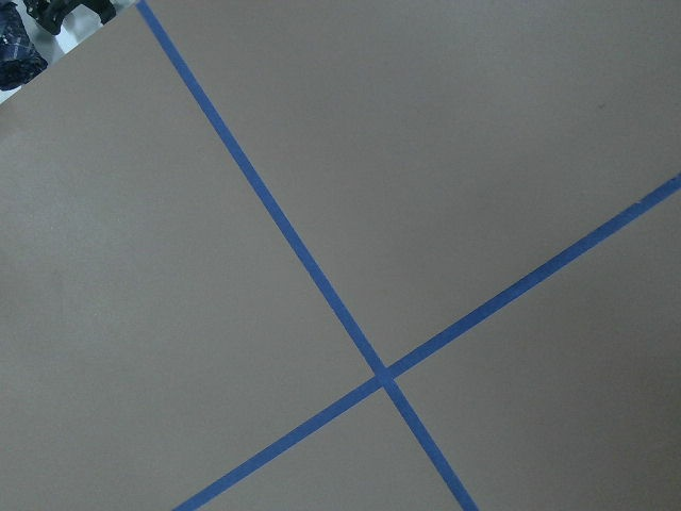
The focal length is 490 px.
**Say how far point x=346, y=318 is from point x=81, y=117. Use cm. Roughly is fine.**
Looks like 30 centimetres.

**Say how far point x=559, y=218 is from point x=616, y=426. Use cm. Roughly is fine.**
Looks like 16 centimetres.

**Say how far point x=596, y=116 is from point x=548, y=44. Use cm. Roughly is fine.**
Looks like 7 centimetres.

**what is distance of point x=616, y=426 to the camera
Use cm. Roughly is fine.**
Its depth is about 37 centimetres.

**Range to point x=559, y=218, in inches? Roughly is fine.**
It's 15 inches away.

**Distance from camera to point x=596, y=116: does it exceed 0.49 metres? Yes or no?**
no

